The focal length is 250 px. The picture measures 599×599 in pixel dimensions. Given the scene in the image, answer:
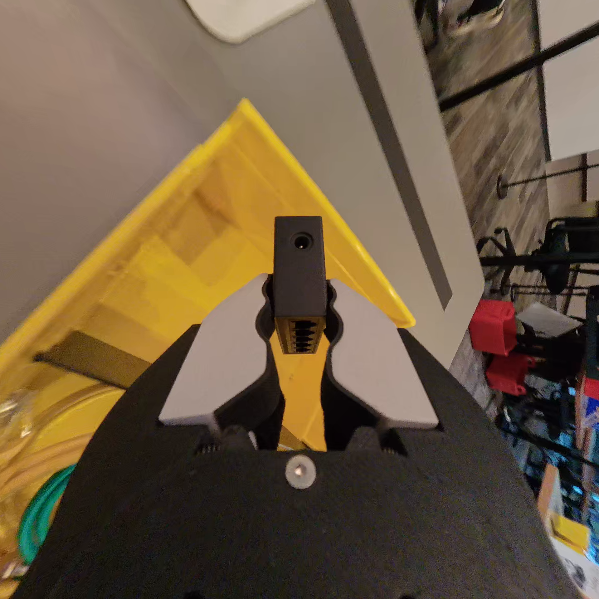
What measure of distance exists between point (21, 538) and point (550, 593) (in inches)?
8.60

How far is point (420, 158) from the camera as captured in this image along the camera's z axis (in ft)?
1.332

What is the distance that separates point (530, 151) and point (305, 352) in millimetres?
4455

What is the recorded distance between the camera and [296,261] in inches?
4.49

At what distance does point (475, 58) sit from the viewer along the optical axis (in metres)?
2.013

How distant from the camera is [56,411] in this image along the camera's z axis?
160 mm

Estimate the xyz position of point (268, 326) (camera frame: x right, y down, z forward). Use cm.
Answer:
(-1.3, 1.1, 10.5)

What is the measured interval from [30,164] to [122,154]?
50 mm

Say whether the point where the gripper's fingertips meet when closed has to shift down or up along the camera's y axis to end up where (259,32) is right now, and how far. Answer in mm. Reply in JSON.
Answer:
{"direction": "up", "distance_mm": 236}

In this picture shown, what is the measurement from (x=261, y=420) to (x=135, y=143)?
0.213m

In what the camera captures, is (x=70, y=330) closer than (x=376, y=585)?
No

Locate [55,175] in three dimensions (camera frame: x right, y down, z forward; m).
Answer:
(-0.154, -0.078, 0.158)

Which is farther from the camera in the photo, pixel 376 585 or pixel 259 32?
pixel 259 32

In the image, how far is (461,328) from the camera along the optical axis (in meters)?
0.553

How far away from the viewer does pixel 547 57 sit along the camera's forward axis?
118.6 centimetres

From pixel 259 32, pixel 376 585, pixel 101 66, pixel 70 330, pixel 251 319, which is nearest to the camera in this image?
pixel 376 585

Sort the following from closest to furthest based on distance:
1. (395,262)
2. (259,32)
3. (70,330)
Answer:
(70,330), (259,32), (395,262)

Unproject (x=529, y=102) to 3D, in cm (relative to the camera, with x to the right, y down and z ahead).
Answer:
(267.8, -228.6, 292.1)

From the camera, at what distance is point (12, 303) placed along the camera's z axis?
0.151 m

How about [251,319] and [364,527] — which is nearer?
[364,527]

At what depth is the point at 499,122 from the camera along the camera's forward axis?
7.943 feet

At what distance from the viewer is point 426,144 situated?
414mm

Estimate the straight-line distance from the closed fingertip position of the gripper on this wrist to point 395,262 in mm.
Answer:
286

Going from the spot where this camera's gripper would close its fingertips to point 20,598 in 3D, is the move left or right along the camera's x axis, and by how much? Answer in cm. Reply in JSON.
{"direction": "left", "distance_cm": 4.3}

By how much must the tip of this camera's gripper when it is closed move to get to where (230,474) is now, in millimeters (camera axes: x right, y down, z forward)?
(-14, 44, -95)

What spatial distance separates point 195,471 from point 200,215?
20.0 cm

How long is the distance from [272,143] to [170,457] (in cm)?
14.0
